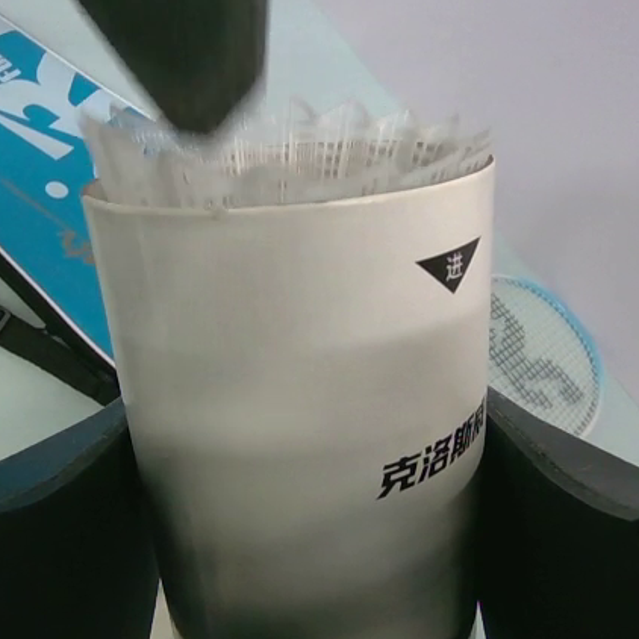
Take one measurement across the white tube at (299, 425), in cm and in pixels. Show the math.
True size ~ 5.6 cm
Opposite edges: (133, 433), (481, 417)
Apparent size = sqrt((481 - 133)**2 + (433 - 417)**2) = 348 px
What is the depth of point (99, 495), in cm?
8.8
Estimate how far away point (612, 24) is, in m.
0.588
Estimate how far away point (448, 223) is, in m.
0.076
